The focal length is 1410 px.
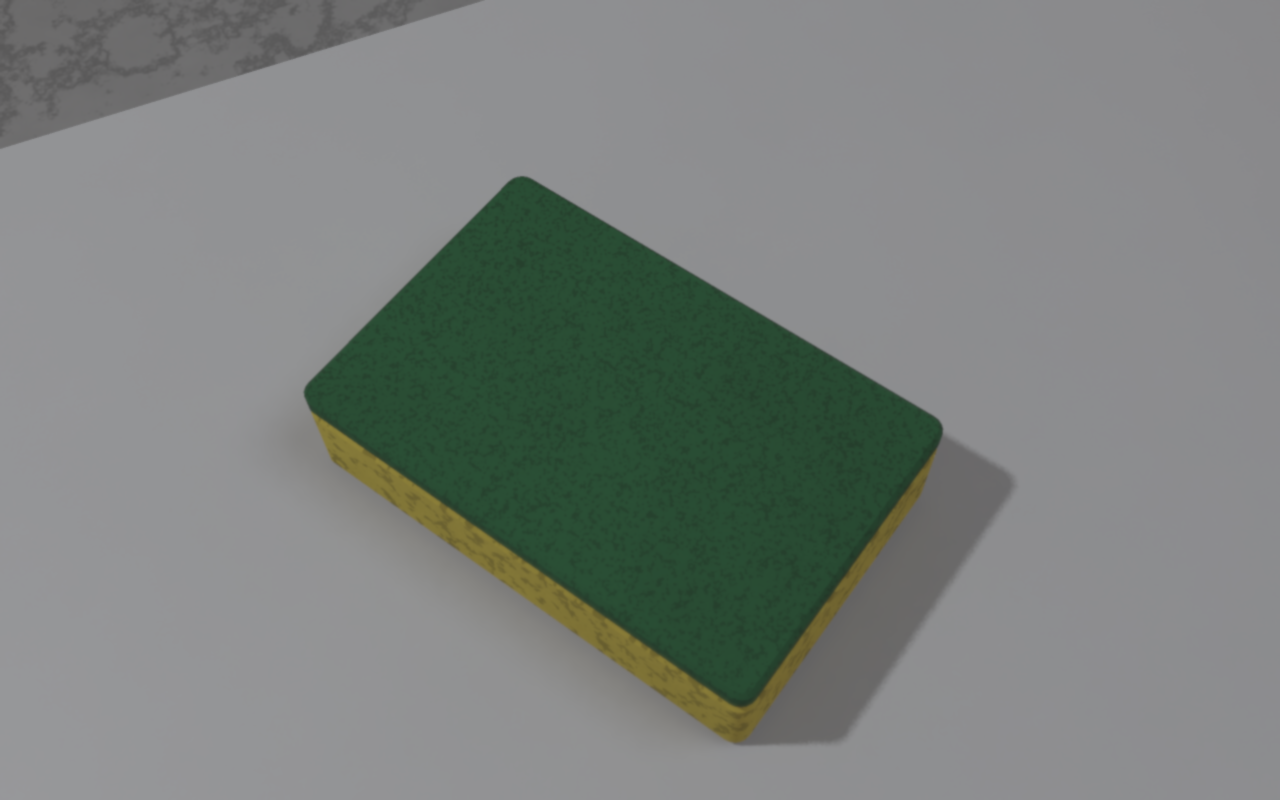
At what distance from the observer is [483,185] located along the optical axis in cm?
35.0

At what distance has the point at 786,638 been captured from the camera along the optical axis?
25.8 centimetres

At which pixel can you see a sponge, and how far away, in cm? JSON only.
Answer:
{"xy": [627, 449], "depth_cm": 27.9}

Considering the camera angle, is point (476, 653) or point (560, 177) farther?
point (560, 177)

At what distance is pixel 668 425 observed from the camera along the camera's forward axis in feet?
0.923

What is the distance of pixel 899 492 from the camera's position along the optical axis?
0.274 m

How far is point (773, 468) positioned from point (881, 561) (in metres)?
0.039

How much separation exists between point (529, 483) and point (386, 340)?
4.6cm

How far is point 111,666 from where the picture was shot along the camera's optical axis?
0.288 m

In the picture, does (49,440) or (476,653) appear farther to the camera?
(49,440)

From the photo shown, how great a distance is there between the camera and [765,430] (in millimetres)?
281

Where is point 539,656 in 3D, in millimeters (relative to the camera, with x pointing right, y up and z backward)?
(-21, -52, -288)

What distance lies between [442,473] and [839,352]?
0.329 feet

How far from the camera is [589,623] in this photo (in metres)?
0.276

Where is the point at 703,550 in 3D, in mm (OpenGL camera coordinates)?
(12, -29, -268)

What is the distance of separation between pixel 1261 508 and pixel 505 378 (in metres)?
0.164

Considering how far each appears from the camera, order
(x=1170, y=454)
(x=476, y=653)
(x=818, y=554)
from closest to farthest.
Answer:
(x=818, y=554) → (x=476, y=653) → (x=1170, y=454)

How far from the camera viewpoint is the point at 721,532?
26.9cm
